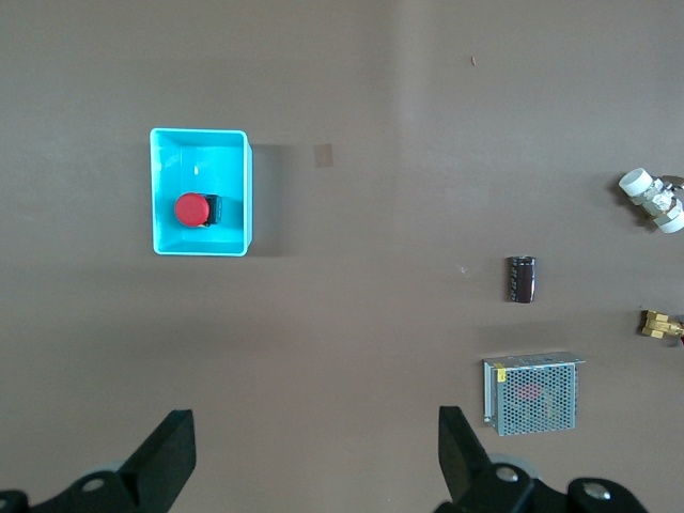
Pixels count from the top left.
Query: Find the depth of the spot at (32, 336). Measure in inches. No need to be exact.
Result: It's roughly 22 inches from the lens.
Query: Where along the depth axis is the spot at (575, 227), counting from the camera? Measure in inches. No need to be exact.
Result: The depth is 23 inches.
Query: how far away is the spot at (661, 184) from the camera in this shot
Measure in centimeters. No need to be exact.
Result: Its depth is about 54 centimeters.
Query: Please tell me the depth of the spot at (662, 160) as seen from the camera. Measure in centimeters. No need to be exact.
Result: Looks like 56 centimeters.
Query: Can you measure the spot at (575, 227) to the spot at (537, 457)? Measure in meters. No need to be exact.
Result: It comes to 0.35 meters.
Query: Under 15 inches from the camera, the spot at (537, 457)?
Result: Nope.
